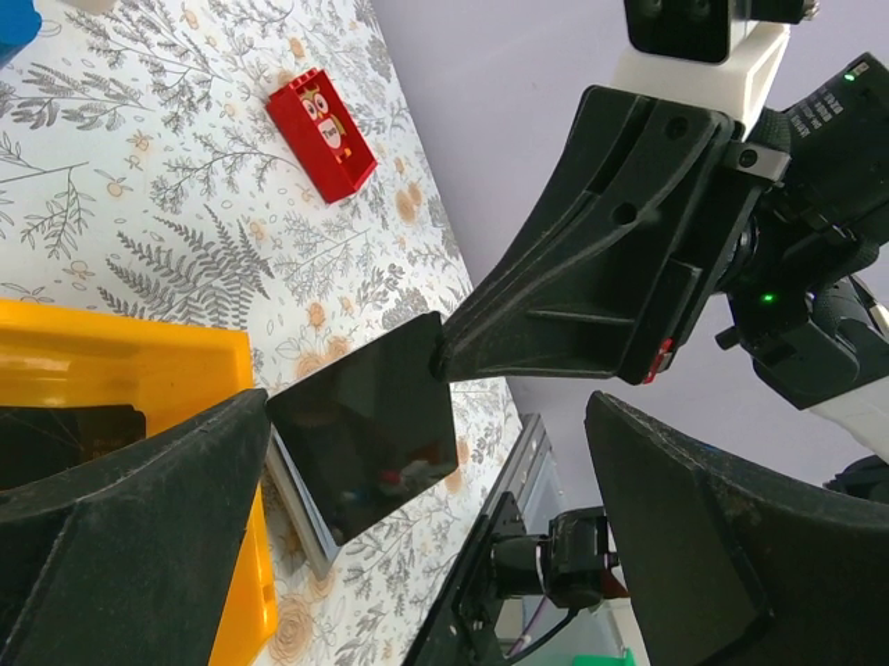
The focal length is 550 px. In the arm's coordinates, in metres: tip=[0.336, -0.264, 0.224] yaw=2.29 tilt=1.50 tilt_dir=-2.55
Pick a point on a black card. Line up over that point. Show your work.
Black card: at (366, 426)
Where the gripper would land: (343, 424)
Offset right in the picture ≈ 0.009 m
Offset up in the picture ≈ 0.003 m
Picture right, in the arm's axes = (cos(yaw), sin(yaw)) = (cos(2.29), sin(2.29)) = (-0.659, 0.752)
Picture up, in the arm's axes = (-sin(yaw), cos(yaw)) = (-0.752, -0.659)
Move = offset right × picture right + offset up × picture up = 0.009 × (-0.659, 0.752) + 0.003 × (-0.752, -0.659) = (-0.008, 0.005) m
New position = tip + move = (0.336, -0.264) + (-0.008, 0.005) = (0.328, -0.259) m
Length of the move = √((-0.008)² + 0.005²) = 0.009 m
Lined up to begin with (within 0.02 m)? 0.009 < 0.02, so yes
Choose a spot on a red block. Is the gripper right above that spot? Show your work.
Red block: at (307, 110)
Where the gripper would land: (343, 424)
Offset right in the picture ≈ 0.072 m, ignoring height (the point only appears left of the landing spot because of the viewpoint)
Offset up in the picture ≈ 0.328 m
Picture right, in the arm's axes = (cos(yaw), sin(yaw)) = (cos(2.29), sin(2.29)) = (-0.659, 0.752)
Picture up, in the arm's axes = (-sin(yaw), cos(yaw)) = (-0.752, -0.659)
Move = offset right × picture right + offset up × picture up = 0.072 × (-0.659, 0.752) + 0.328 × (-0.752, -0.659) = (-0.294, -0.162) m
New position = tip + move = (0.336, -0.264) + (-0.294, -0.162) = (0.042, -0.426) m
Length of the move = √((-0.294)² + (-0.162)²) = 0.336 m
Lined up (within 0.02 m)? 0.336 ≥ 0.02, so no
